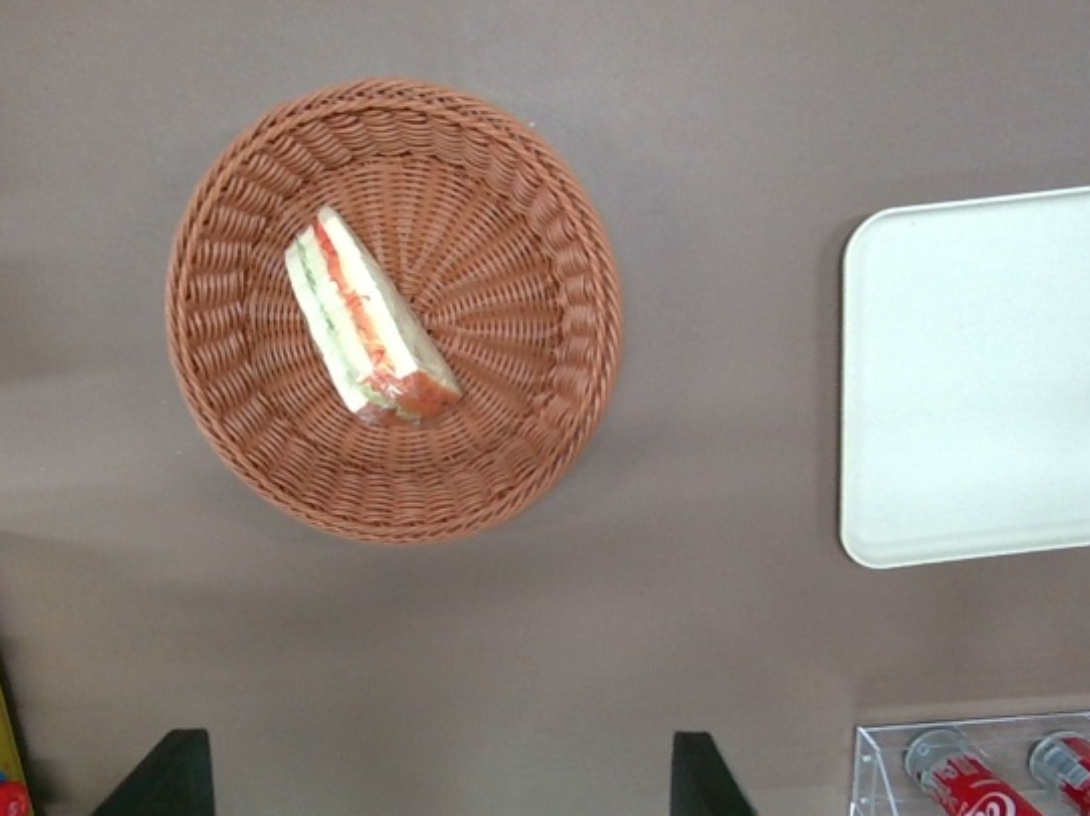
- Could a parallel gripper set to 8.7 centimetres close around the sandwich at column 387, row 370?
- Yes
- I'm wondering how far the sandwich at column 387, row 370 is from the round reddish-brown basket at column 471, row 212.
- Approximately 15.0 centimetres
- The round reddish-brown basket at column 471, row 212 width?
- Approximately 28.9 centimetres
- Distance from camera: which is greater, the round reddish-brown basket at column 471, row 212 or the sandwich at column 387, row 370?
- The round reddish-brown basket
